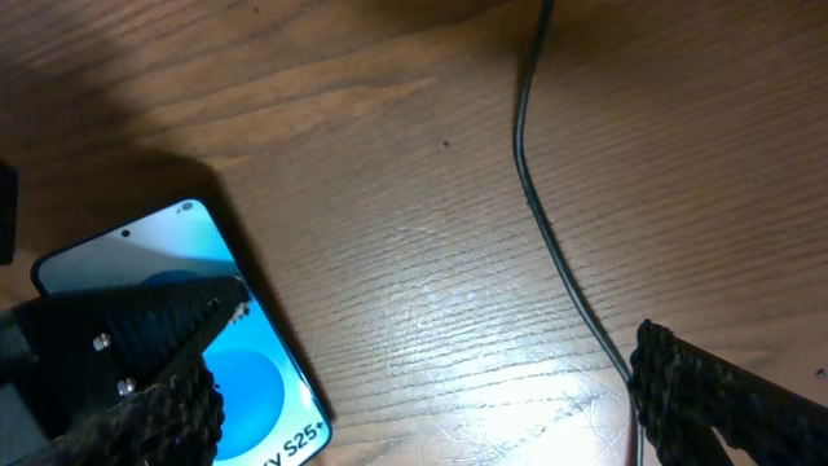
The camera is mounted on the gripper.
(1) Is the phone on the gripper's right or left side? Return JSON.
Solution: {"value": "left"}
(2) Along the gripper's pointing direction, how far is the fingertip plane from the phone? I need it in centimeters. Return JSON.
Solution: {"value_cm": 11.1}
